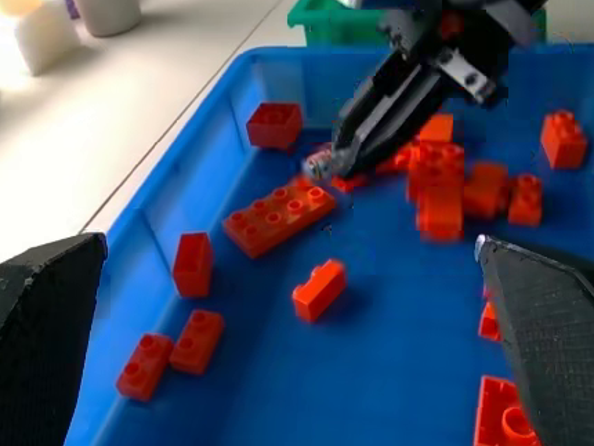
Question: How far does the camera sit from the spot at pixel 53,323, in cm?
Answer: The spot at pixel 53,323 sits about 7.2 centimeters away.

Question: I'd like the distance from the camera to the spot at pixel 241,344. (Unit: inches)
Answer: The spot at pixel 241,344 sits about 10.2 inches away.

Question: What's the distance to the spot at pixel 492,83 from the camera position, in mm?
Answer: Roughly 256 millimeters.

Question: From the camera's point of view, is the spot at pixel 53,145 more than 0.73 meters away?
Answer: no

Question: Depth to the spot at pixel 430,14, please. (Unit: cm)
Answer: I'd estimate 24.3 centimeters.

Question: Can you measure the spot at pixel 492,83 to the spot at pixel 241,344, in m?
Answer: Best guess: 0.167 meters.

